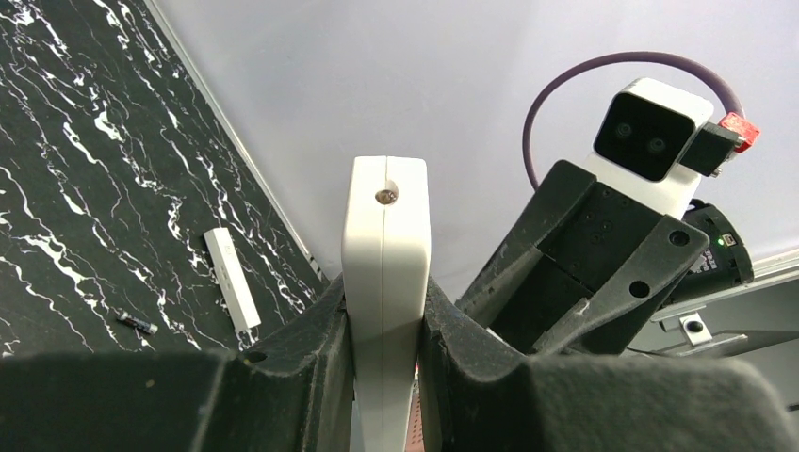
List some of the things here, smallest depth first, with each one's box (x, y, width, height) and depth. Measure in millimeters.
1. white rectangular bar: [342, 156, 89, 296]; 89 mm
2. small black cylinder: [117, 312, 40, 23]; 432 mm

